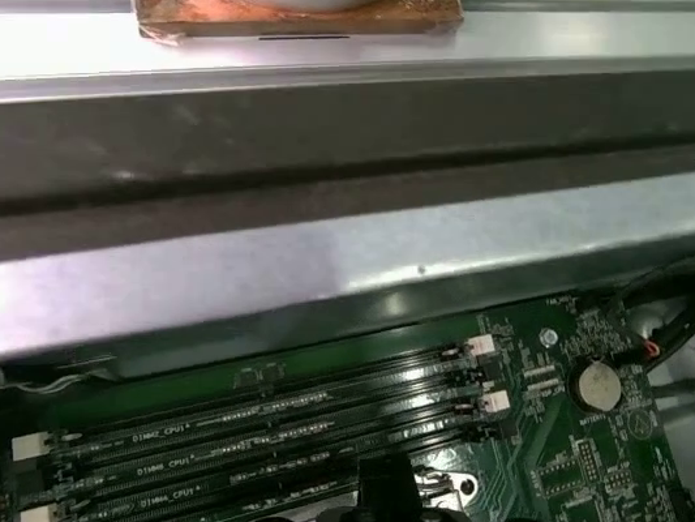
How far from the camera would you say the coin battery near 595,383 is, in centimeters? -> 20.7 centimeters
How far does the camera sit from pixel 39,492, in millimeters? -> 145 millimeters
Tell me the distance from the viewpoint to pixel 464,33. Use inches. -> 10.8 inches
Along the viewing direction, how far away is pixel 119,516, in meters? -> 0.160 meters
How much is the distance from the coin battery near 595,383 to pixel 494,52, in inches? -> 6.9 inches
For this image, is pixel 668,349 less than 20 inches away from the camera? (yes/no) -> yes
